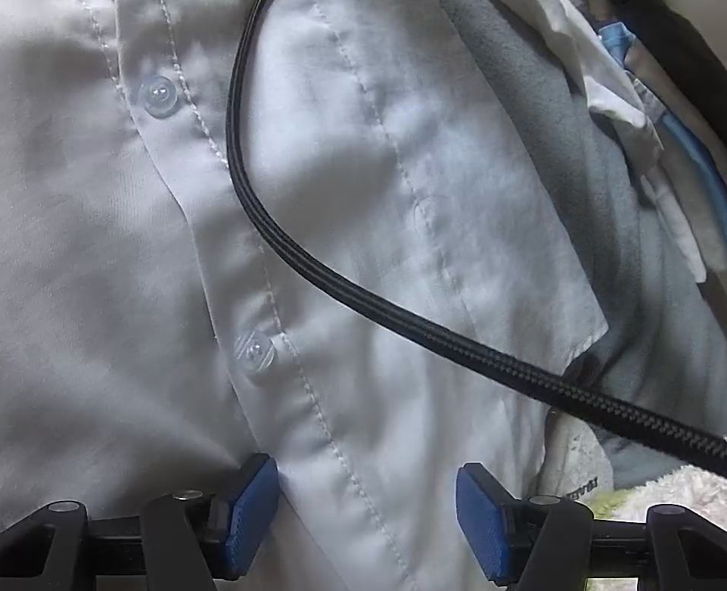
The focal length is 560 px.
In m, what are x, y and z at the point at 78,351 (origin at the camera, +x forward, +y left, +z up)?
(0.110, 0.061, -0.011)

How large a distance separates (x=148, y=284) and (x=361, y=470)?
82 mm

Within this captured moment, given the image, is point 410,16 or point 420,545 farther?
point 410,16

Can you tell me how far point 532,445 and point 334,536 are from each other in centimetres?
14.9

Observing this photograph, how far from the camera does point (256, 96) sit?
17.1 cm

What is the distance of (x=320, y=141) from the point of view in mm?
185

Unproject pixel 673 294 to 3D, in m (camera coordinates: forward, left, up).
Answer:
(0.480, -0.292, 0.006)

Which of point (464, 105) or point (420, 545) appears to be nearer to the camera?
point (420, 545)

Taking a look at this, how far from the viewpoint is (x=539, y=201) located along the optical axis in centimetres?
30.9

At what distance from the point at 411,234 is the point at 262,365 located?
89 mm

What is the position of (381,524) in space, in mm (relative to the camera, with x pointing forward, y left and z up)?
(163, -5, -70)

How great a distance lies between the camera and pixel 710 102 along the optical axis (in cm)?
46.3

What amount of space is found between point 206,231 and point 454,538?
13.2cm

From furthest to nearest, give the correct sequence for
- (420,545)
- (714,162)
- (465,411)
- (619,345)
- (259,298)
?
(714,162) > (619,345) > (465,411) > (420,545) > (259,298)

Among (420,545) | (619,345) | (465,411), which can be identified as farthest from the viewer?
(619,345)

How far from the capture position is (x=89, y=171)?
0.123 metres

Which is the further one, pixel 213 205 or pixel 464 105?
pixel 464 105

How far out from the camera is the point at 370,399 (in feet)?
0.568

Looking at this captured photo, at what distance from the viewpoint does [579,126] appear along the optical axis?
1.347 ft

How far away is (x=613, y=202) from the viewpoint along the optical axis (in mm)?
424

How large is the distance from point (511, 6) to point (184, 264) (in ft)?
1.218

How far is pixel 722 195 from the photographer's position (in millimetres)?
491

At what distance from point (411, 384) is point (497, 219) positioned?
115 millimetres
